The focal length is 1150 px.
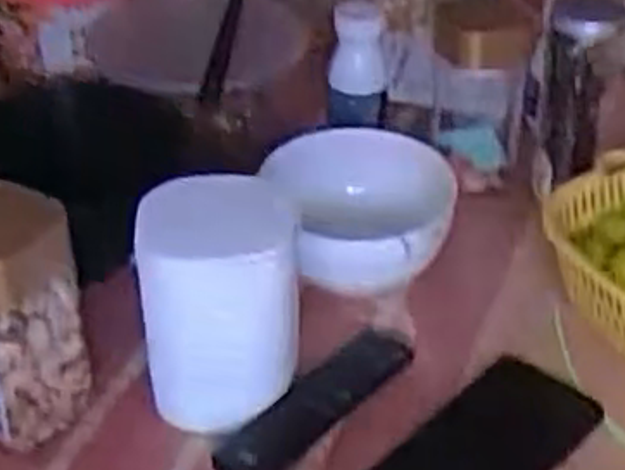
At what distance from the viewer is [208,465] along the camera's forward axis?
0.645 meters

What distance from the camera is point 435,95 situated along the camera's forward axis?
39.52 inches

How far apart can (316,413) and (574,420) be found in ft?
0.496

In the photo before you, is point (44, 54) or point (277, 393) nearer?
point (277, 393)

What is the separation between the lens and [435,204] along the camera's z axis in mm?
794

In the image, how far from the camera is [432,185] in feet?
2.641

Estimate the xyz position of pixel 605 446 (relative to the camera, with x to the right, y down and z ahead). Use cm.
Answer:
(17.1, 12.3, 66.9)

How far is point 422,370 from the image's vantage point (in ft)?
2.346

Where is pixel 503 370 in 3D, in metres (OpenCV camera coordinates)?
(0.118, 0.084, 0.708)

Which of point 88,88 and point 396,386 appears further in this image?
point 88,88

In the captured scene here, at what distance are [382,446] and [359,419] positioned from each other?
0.071ft

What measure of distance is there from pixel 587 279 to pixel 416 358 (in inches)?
4.69

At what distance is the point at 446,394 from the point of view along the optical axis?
699 millimetres

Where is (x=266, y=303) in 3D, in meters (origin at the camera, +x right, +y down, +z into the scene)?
(-0.025, 0.037, 0.633)

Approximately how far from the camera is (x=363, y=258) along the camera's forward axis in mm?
739

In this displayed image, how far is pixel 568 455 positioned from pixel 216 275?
230 mm

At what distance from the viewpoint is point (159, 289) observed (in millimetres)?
637

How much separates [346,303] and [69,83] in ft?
0.989

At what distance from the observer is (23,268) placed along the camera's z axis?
60.7 cm

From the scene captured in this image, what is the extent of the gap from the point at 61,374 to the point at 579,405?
302 mm

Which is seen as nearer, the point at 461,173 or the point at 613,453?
the point at 613,453
